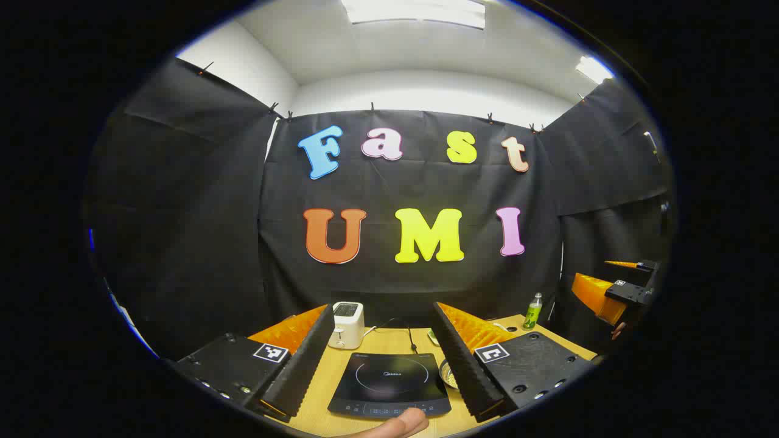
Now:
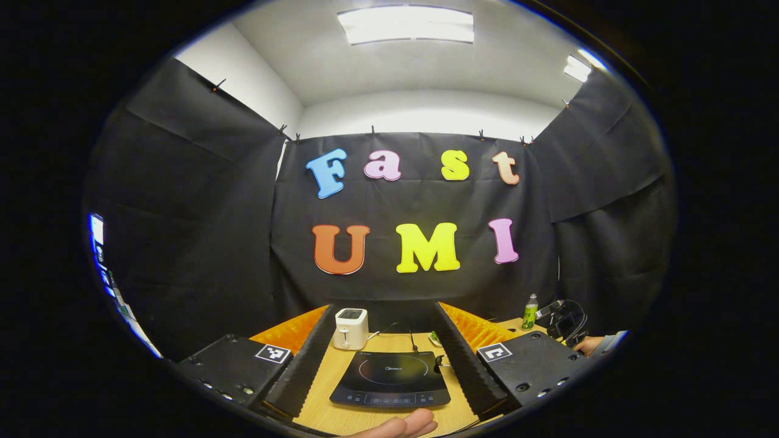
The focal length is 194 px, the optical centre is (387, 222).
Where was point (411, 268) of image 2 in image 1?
[411, 258]
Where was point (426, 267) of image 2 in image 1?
[427, 258]
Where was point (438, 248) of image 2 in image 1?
[441, 236]
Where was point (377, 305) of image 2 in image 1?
[373, 298]
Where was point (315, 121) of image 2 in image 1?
[310, 98]
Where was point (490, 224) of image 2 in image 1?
[498, 212]
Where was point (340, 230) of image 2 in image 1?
[334, 214]
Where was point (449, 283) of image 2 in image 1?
[451, 275]
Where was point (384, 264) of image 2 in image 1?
[381, 252]
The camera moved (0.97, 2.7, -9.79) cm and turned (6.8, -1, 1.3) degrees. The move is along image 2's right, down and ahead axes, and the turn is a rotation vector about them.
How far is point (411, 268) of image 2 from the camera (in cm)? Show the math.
In image 1: (411, 258)
Lens distortion: too large to triangulate
Estimated depth ≈ 97.5 cm
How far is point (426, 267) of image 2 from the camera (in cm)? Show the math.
In image 1: (427, 258)
Lens distortion: too large to triangulate
Estimated depth ≈ 97.5 cm
